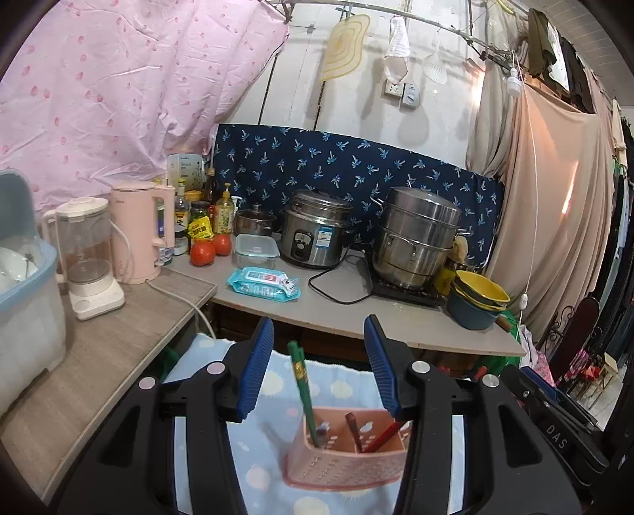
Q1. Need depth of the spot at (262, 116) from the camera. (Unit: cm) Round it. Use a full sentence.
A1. Measured from the camera, the spot at (262, 116) is 106 centimeters away.

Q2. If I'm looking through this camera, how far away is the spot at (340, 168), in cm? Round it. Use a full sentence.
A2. Relative to the camera, the spot at (340, 168) sits at a depth of 102 centimeters.

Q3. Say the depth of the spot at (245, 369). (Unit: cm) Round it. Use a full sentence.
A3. The photo places the spot at (245, 369) at a depth of 8 centimeters.

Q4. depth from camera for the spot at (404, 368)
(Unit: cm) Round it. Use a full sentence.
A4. Relative to the camera, the spot at (404, 368) sits at a depth of 8 centimeters.

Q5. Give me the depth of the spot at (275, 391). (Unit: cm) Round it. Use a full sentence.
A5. Along the camera's viewing axis, the spot at (275, 391) is 39 centimeters out.

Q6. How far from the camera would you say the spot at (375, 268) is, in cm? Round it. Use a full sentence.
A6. The camera depth at the spot at (375, 268) is 86 centimeters.

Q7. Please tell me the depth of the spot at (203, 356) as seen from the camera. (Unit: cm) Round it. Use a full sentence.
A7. From the viewpoint of this photo, the spot at (203, 356) is 42 centimeters away.

